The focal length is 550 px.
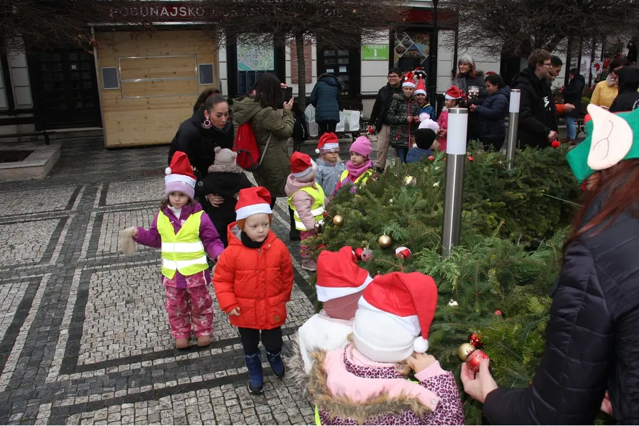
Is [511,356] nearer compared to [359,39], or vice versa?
[511,356]

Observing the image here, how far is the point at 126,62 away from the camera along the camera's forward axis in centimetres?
1345

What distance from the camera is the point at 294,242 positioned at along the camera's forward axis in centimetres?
673

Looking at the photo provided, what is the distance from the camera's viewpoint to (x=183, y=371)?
13.0 feet

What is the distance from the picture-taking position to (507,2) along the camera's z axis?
42.2 feet

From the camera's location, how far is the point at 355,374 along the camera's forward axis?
7.18ft

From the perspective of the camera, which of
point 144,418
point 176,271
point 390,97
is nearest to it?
point 144,418

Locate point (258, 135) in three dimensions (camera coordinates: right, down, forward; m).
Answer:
(-0.68, -0.87, 6.20)

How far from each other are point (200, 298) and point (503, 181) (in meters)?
2.61

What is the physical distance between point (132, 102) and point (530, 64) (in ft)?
33.5

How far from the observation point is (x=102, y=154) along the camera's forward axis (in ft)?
44.2

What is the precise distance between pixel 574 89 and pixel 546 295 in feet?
39.6

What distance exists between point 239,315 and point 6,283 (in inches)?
134

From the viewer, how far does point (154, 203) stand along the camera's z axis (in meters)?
8.68

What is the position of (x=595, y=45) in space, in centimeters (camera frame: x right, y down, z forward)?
(740, -450, 1480)

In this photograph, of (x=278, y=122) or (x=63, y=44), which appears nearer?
(x=278, y=122)

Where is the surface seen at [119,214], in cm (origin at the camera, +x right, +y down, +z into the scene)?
(-292, 2, 808)

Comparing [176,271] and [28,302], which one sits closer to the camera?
[176,271]

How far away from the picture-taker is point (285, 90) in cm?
805

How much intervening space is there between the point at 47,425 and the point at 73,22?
8796 millimetres

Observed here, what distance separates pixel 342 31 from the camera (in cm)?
1164

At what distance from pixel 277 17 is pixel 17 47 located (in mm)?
5367

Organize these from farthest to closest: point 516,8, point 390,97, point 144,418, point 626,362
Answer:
point 516,8, point 390,97, point 144,418, point 626,362
